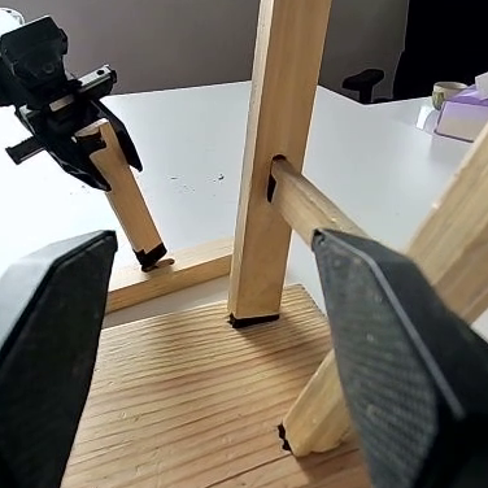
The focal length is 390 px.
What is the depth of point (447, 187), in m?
0.115
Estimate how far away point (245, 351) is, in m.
0.261
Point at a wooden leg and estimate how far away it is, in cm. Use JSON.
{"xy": [292, 9], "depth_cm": 20.4}
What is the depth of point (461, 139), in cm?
61.8
